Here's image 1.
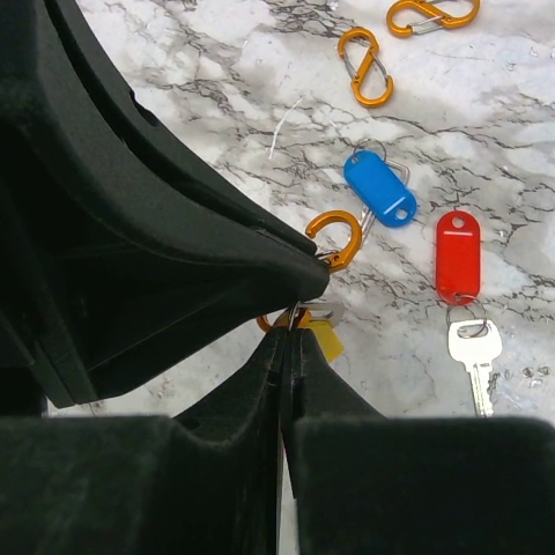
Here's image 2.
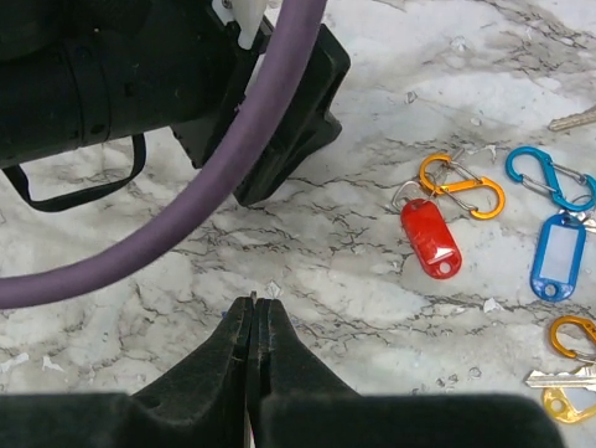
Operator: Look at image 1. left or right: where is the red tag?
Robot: right
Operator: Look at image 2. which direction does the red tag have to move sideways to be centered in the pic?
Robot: left
